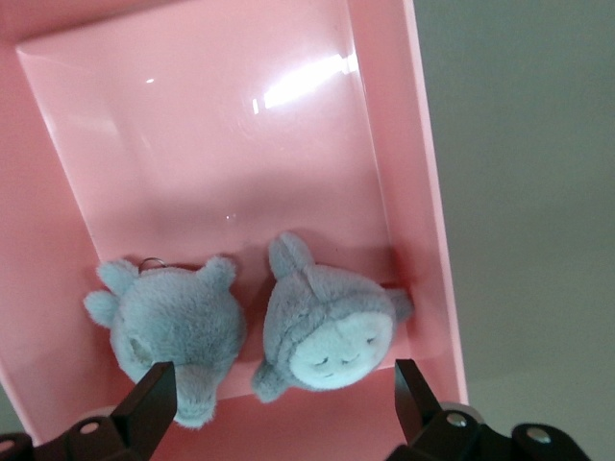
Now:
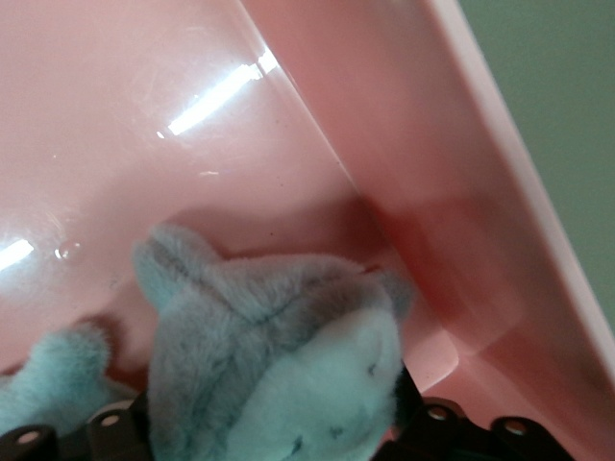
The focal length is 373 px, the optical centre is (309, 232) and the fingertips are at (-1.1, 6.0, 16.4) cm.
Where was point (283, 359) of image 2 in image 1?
[329, 323]
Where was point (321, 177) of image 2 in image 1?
[375, 230]
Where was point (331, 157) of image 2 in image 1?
[381, 217]
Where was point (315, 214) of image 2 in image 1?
[368, 251]
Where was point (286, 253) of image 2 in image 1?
[347, 269]
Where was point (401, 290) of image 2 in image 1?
[405, 305]
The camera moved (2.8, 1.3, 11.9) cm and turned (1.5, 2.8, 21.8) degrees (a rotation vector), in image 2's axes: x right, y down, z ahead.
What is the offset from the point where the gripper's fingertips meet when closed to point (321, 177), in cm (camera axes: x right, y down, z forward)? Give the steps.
Same point in image 1: (375, 230)
Lens distortion: small
Without the rotation = (375, 230) rotated by (-1.5, -2.8, -21.8) degrees = (353, 219)
Parallax in y = 219 − 177 = 42 px
Pixels from centre = 219 − 232 = -13 px
Depth = (focal length × move down − pixels from centre × move ahead) / parallax = (373 × 1.3 − (-13) × 11.9) / 42 = (484.9 − (-154.7)) / 42 = 639.6 / 42 = 15.2 cm
Right of the camera = (x − centre x) × depth / focal length = (321 − 309) × 15.2 / 373 = 0.5 cm
Down from the camera = (y − centre y) × depth / focal length = (177 − 232) × 15.2 / 373 = -2.2 cm
From the fingertips = (right, down, depth) − fingertips = (0.5, -2.2, 15.2) − (-1.1, 6.0, 16.4) = (1.6, -8.2, -1.2) cm
Between the fingers? no
